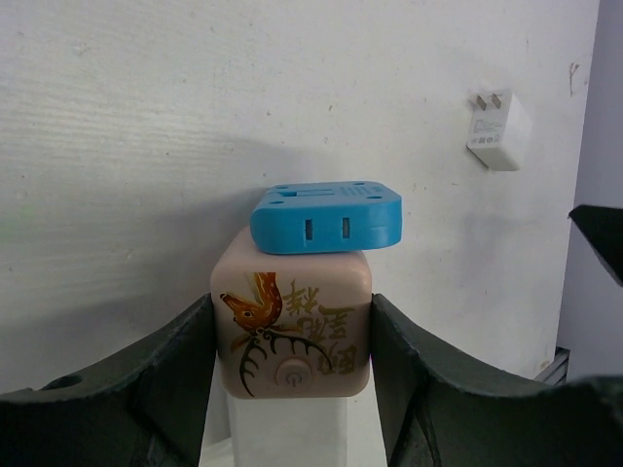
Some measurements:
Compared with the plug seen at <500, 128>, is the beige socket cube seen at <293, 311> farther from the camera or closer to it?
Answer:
closer
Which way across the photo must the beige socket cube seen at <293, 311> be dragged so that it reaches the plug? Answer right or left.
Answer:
right
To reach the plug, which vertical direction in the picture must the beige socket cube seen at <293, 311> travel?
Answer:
up
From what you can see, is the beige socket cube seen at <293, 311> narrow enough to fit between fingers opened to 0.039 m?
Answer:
no
